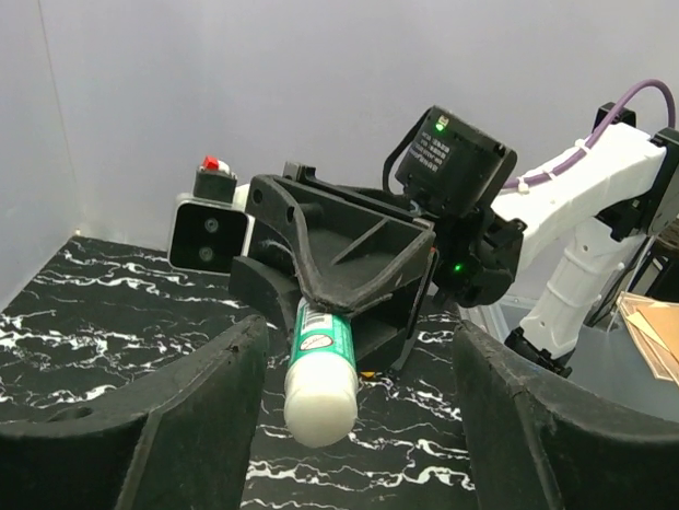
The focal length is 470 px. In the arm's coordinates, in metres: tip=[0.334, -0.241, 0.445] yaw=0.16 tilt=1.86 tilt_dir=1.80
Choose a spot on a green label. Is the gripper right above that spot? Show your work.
Green label: pixel (320, 328)
Going straight down, the gripper lands at: (356, 327)
Error right in the picture ≈ -0.011 m
Error up in the picture ≈ -0.008 m
Picture right, in the arm's axes = (cos(yaw), sin(yaw)) = (cos(0.16), sin(0.16)) = (0.987, 0.159)
Picture up, in the arm's axes = (-sin(yaw), cos(yaw)) = (-0.159, 0.987)
Move = error right × picture right + error up × picture up = -0.011 × (0.987, 0.159) + (-0.008) × (-0.159, 0.987) = (-0.010, -0.010) m
Target = tip + move = (0.334, -0.241) + (-0.010, -0.010) = (0.324, -0.251) m
Length of the move = √((-0.010)² + (-0.010)²) = 0.014 m
Lined up (within 0.02 m)? 0.014 < 0.02, so yes
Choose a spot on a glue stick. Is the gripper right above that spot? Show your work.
Glue stick: pixel (320, 383)
Going straight down, the gripper lands at: (356, 327)
Error right in the picture ≈ -0.011 m
Error up in the picture ≈ -0.037 m
Picture right, in the arm's axes = (cos(yaw), sin(yaw)) = (cos(0.16), sin(0.16)) = (0.987, 0.159)
Picture up, in the arm's axes = (-sin(yaw), cos(yaw)) = (-0.159, 0.987)
Move = error right × picture right + error up × picture up = -0.011 × (0.987, 0.159) + (-0.037) × (-0.159, 0.987) = (-0.005, -0.038) m
Target = tip + move = (0.334, -0.241) + (-0.005, -0.038) = (0.329, -0.279) m
Length of the move = √((-0.005)² + (-0.038)²) = 0.038 m
Lined up (within 0.02 m)? 0.038 ≥ 0.02, so no
